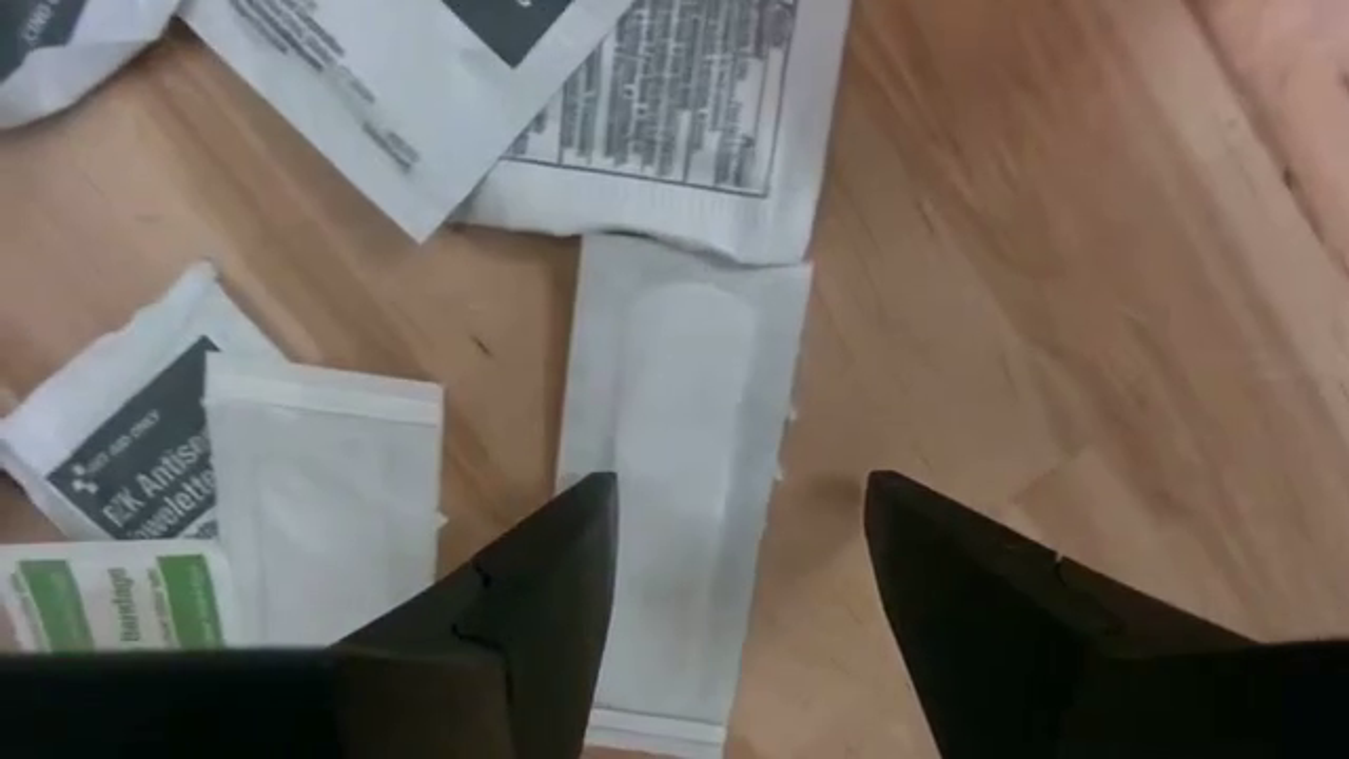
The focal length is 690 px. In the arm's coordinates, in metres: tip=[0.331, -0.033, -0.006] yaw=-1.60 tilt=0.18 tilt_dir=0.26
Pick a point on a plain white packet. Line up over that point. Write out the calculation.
Plain white packet: at (686, 334)
Spot straight below the gripper: (752, 493)
Offset right in the image ≈ -0.011 m
Offset up in the image ≈ 0.026 m
Image right, in the arm's axes = (cos(yaw), sin(yaw)) = (cos(-1.60), sin(-1.60)) = (-0.029, -1.000)
Image up, in the arm's axes = (-sin(yaw), cos(yaw)) = (1.000, -0.029)
Move = offset right · image right + offset up · image up = -0.011 · (-0.029, -1.000) + 0.026 · (1.000, -0.029) = (0.026, 0.010) m
Goal = tip + move = (0.331, -0.033) + (0.026, 0.010) = (0.357, -0.023) m
Length of the move = √(0.026² + 0.010²) = 0.028 m
Lined up before moving (within 0.02 m)? 0.028 ≥ 0.02, so no
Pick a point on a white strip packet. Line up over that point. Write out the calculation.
White strip packet: at (681, 161)
Spot straight below the gripper: (752, 493)
Offset right in the image ≈ -0.012 m
Offset up in the image ≈ 0.052 m
Image right, in the arm's axes = (cos(yaw), sin(yaw)) = (cos(-1.60), sin(-1.60)) = (-0.029, -1.000)
Image up, in the arm's axes = (-sin(yaw), cos(yaw)) = (1.000, -0.029)
Move = offset right · image right + offset up · image up = -0.012 · (-0.029, -1.000) + 0.052 · (1.000, -0.029) = (0.052, 0.010) m
Goal = tip + move = (0.331, -0.033) + (0.052, 0.010) = (0.383, -0.023) m
Length of the move = √(0.052² + 0.010²) = 0.053 m
Lined up before moving (within 0.02 m)? 0.053 ≥ 0.02, so no
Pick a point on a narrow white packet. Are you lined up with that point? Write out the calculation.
Narrow white packet: at (106, 445)
Spot straight below the gripper: (752, 493)
Offset right in the image ≈ -0.102 m
Offset up in the image ≈ 0.008 m
Image right, in the arm's axes = (cos(yaw), sin(yaw)) = (cos(-1.60), sin(-1.60)) = (-0.029, -1.000)
Image up, in the arm's axes = (-sin(yaw), cos(yaw)) = (1.000, -0.029)
Move = offset right · image right + offset up · image up = -0.102 · (-0.029, -1.000) + 0.008 · (1.000, -0.029) = (0.011, 0.102) m
Goal = tip + move = (0.331, -0.033) + (0.011, 0.102) = (0.342, 0.069) m
Length of the move = √(0.011² + 0.102²) = 0.103 m
Lined up (within 0.02 m)? 0.103 ≥ 0.02, so no
